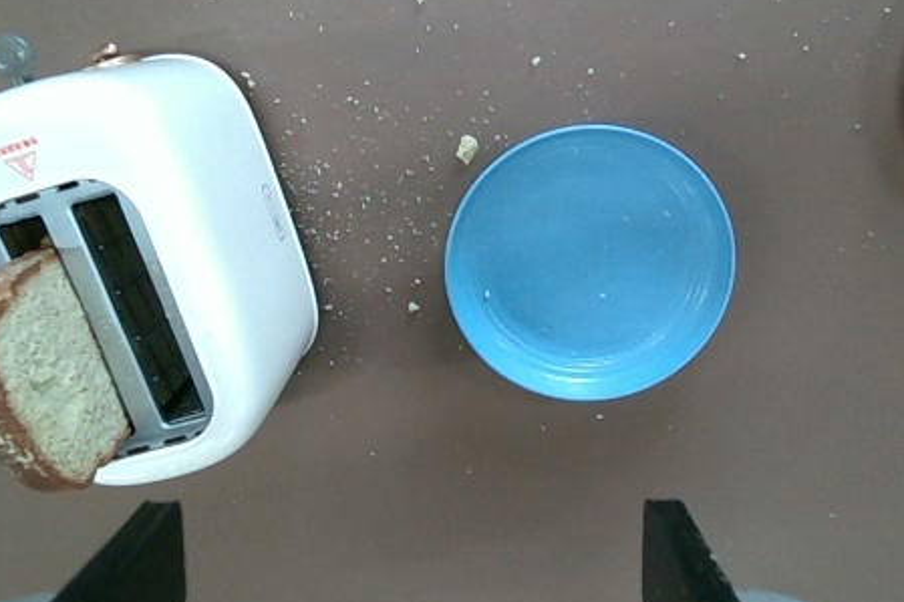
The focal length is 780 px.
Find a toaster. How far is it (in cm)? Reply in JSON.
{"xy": [129, 162], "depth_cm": 38.0}
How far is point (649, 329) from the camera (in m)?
0.559
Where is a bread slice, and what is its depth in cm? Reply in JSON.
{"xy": [45, 403], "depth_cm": 36.0}
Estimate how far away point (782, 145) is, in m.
0.532
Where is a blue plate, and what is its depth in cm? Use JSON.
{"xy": [590, 252], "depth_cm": 54.8}
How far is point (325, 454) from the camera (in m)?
0.598
